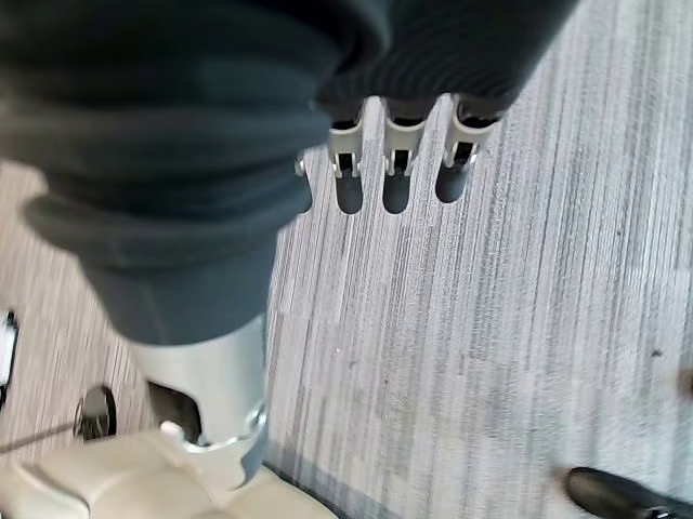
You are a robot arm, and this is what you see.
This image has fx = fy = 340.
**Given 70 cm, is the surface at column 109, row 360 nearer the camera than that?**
No.

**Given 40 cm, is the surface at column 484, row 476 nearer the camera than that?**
No.

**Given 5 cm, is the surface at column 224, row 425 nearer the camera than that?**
No.

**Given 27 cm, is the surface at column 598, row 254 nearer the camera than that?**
No.

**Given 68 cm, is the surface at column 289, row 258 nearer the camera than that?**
No.

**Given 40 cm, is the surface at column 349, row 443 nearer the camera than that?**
No.

